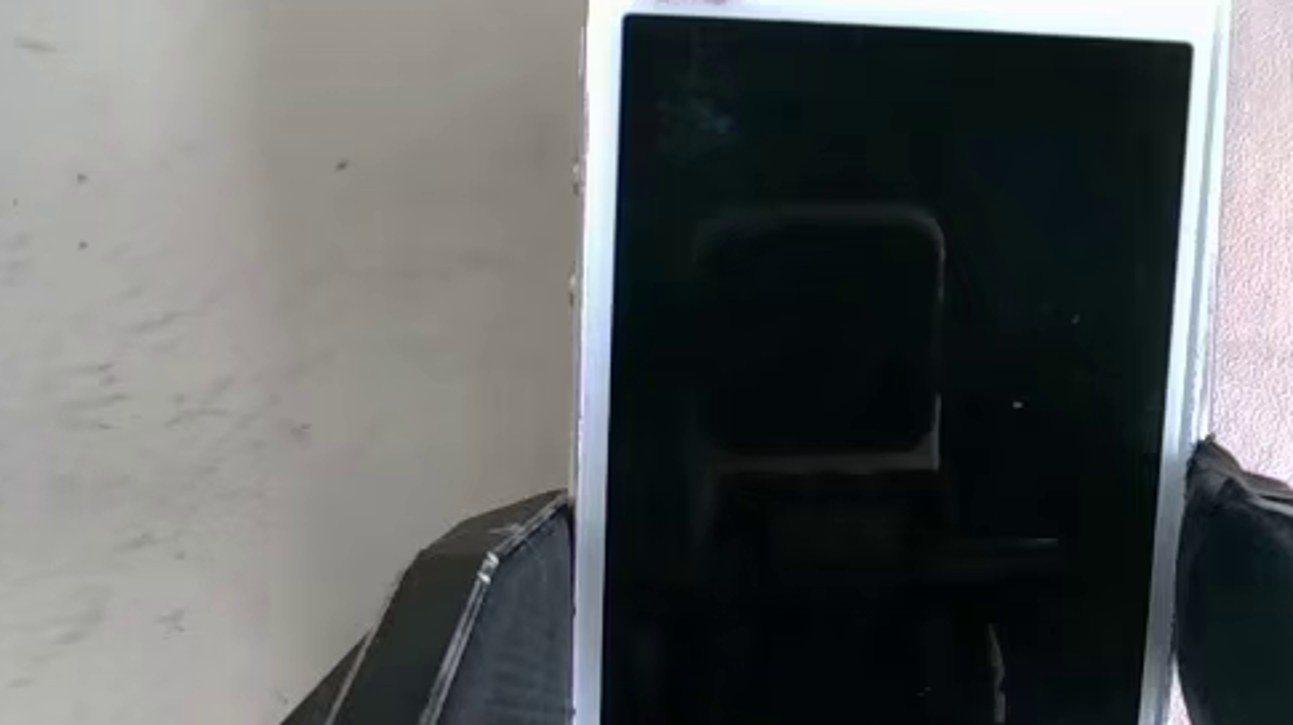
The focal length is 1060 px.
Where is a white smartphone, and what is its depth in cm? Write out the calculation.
Position in the image: (902, 73)
Opposite edges: (580, 445), (1182, 475)
Span in the image = sqrt((1182 - 580)^2 + (475 - 445)^2) = 603 px
Real span ≈ 5.1 cm
Distance = focal length * real span / span in the image = 1060 * 5.1 / 603 = 9.0 cm
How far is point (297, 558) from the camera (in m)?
0.11
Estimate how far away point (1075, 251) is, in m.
0.09
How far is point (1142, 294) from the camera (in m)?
0.09
